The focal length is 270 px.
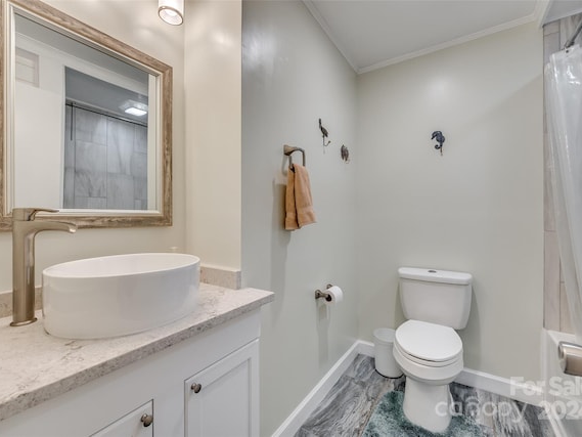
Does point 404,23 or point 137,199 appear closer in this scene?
point 137,199

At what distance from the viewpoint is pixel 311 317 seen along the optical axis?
64.8 inches

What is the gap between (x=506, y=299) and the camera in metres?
1.78

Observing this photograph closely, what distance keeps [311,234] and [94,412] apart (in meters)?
1.24

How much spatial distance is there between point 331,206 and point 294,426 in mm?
1323

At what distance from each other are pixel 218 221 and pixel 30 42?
2.85 ft

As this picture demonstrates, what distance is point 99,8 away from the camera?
103cm

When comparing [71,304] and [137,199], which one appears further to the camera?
[137,199]

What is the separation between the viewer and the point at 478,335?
6.11 ft

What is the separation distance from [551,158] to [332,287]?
145cm

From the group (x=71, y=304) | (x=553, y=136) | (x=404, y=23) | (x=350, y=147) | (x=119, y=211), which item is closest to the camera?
(x=71, y=304)

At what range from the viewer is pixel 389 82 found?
2.17 metres

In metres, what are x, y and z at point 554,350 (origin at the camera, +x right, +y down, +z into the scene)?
(1.45, 0.72, 1.49)

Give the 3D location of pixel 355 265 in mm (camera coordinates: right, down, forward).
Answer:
(543, 396, 2275)

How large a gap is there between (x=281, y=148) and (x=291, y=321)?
93 cm

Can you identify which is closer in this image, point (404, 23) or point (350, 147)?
point (404, 23)

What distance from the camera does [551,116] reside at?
1503 millimetres

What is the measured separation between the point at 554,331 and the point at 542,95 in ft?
4.68

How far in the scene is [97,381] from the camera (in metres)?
0.62

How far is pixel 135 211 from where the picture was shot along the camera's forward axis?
1157mm

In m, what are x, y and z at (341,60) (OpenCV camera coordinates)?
(0.38, -1.19, 2.04)

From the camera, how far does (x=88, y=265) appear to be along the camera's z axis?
0.94m

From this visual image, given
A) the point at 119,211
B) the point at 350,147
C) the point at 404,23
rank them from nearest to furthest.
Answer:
the point at 119,211
the point at 404,23
the point at 350,147
